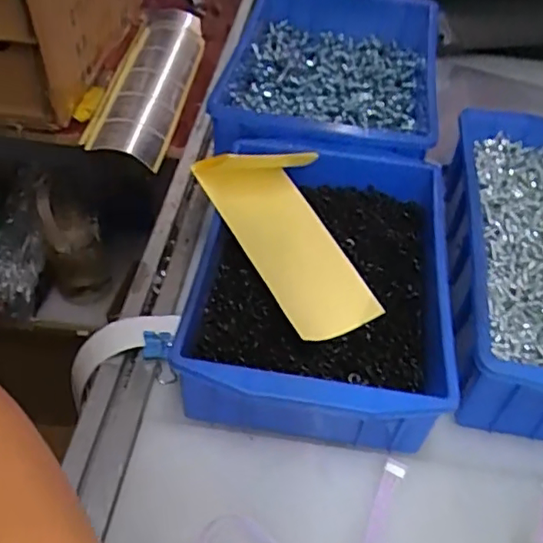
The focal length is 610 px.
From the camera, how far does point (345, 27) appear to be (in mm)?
699

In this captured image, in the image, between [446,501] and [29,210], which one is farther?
[29,210]

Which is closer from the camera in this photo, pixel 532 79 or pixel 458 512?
pixel 458 512

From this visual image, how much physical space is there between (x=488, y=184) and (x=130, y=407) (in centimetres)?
32.5

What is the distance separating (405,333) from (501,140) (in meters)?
0.213

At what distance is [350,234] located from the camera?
48.1 centimetres

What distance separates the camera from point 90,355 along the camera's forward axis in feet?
1.509

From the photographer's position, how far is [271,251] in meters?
0.499

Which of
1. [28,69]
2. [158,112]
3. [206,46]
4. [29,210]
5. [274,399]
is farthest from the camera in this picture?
[29,210]

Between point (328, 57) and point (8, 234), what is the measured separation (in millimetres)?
622

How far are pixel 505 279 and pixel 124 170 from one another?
1.486ft

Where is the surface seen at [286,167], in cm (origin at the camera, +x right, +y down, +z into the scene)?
(1.1, -8.0, 47.1)

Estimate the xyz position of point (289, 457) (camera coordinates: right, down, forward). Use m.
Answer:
(0.012, 0.122, 0.394)

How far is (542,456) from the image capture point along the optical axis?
400 mm

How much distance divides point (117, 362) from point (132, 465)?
0.083 meters

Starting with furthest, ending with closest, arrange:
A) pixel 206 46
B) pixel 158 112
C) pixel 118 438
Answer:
pixel 206 46, pixel 158 112, pixel 118 438

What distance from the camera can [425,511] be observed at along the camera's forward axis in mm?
378

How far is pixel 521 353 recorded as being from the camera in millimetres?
389

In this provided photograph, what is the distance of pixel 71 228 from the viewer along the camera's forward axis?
977 mm

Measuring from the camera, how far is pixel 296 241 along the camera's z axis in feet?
1.607

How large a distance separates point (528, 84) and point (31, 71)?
565 millimetres

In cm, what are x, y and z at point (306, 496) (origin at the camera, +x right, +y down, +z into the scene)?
(2.2, 14.2, 37.9)

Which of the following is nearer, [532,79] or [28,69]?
[28,69]
